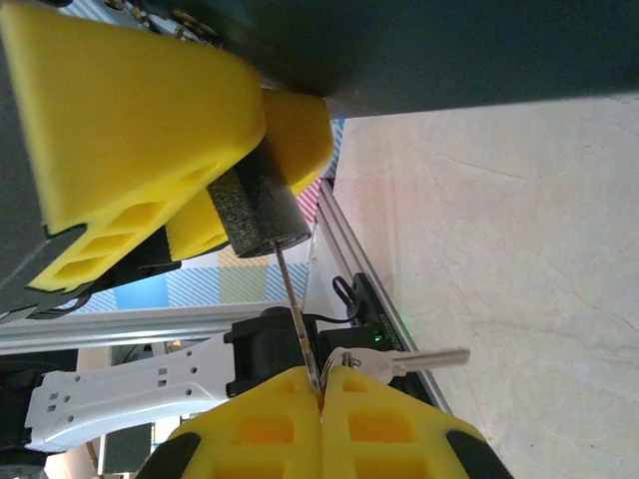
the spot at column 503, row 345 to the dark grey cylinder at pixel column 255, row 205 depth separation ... 16.3 centimeters
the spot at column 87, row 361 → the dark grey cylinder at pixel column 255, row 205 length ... 72.9 centimeters
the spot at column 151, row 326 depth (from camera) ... 68.8 centimeters
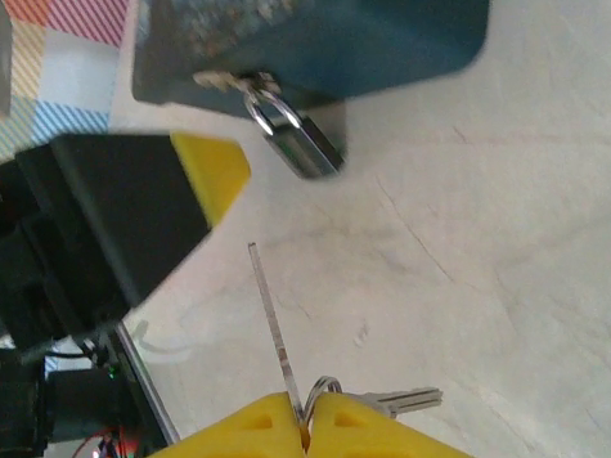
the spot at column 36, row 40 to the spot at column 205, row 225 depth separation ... 43.5 centimeters
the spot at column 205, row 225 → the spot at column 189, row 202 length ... 0.9 centimeters
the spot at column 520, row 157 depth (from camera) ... 16.3 centimeters
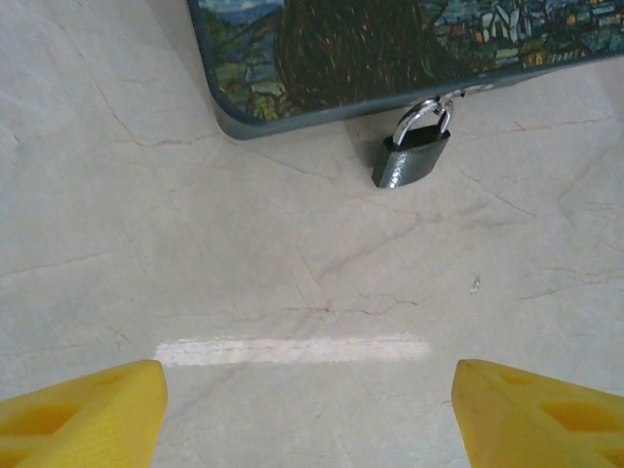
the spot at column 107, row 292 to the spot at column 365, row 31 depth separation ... 6.5 centimeters
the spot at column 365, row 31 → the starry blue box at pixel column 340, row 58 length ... 1.1 centimeters
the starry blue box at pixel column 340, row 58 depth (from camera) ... 11.1 centimeters
